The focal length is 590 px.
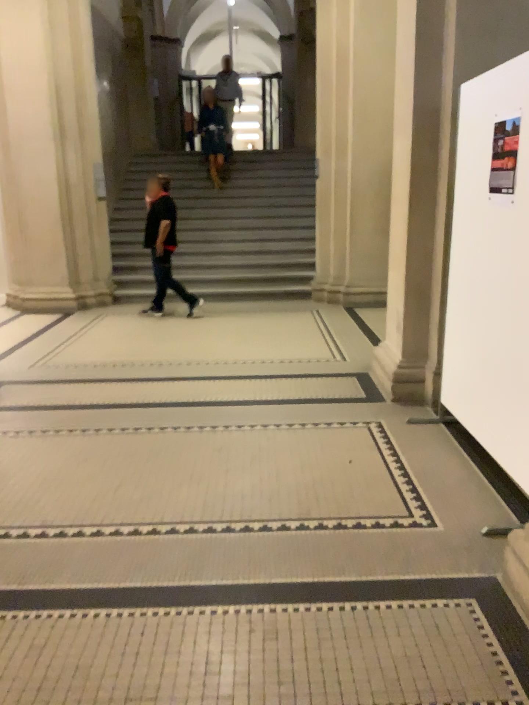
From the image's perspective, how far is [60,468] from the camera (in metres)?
3.14

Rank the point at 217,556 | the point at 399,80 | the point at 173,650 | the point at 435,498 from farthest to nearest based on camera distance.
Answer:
the point at 399,80
the point at 435,498
the point at 217,556
the point at 173,650

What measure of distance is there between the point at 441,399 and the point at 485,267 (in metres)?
1.13

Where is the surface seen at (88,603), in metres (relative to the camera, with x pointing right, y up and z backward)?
(-0.63, -0.92, -2.10)

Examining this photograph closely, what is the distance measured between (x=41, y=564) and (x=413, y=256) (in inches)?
112

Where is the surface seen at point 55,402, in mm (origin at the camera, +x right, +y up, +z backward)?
(-1457, -401, -4117)

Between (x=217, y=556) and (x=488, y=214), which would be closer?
(x=217, y=556)

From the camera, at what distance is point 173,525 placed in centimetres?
256

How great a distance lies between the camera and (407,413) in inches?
150

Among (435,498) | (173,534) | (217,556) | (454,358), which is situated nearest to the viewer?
(217,556)

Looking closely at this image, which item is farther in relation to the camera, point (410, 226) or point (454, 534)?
point (410, 226)

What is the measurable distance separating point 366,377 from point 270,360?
2.80ft

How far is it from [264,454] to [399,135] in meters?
2.22

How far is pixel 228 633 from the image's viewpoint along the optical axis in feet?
6.34

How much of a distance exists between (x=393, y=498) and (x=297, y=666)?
3.67ft

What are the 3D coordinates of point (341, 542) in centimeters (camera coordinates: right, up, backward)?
(32, -81, -241)

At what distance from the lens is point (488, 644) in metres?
1.85

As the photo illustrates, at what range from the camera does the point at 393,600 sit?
207 cm

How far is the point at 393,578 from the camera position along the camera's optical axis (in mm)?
2188

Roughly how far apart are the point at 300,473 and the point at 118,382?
1990mm

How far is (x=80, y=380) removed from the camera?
179 inches

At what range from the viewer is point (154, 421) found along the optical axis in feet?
12.4

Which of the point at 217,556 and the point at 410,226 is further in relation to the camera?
the point at 410,226
